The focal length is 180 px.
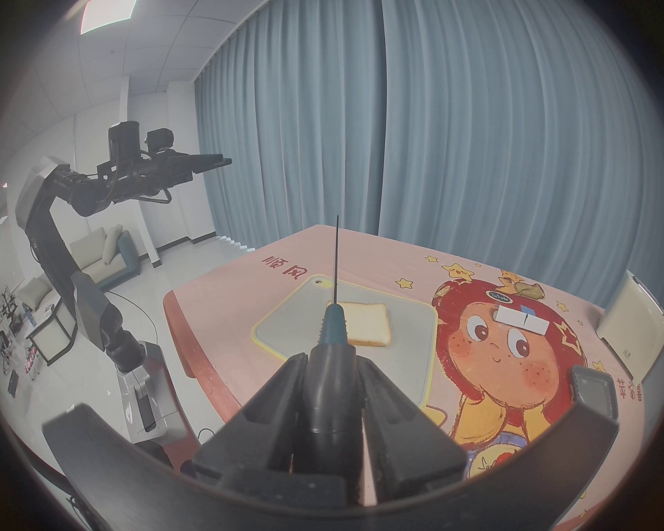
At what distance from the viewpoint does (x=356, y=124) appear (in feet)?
2.855

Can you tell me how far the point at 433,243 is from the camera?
959 mm

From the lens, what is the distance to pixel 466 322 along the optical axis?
0.831 ft

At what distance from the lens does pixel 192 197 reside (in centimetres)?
244.3

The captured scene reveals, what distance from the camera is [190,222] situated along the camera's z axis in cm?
258.8

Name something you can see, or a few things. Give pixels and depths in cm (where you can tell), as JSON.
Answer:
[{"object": "dark flat slab", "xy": [592, 388]}, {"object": "slice", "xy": [363, 324], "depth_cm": 25.1}]

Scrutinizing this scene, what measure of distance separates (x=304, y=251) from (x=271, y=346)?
31.5 cm

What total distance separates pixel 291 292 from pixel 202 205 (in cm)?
330.8

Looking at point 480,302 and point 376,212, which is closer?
point 480,302

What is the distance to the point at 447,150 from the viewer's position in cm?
72.1

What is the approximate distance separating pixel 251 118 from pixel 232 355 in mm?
1908

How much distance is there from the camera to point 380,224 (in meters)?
1.022

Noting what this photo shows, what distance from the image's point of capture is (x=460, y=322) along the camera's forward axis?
10.03 inches

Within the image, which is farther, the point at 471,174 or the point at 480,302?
the point at 471,174

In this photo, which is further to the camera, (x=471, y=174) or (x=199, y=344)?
(x=471, y=174)

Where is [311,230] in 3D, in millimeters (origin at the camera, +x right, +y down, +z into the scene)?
(-75, -132, 670)

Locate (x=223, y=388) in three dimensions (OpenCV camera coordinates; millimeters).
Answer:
(-132, 152, 173)

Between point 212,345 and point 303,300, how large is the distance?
169 millimetres
